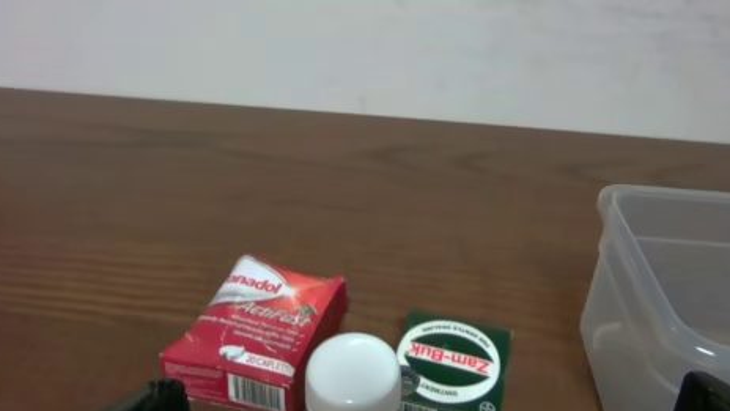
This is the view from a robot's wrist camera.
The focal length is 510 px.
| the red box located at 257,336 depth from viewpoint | 10.6 inches |
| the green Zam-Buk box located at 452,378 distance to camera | 10.2 inches |
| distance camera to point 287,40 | 22.9 inches |
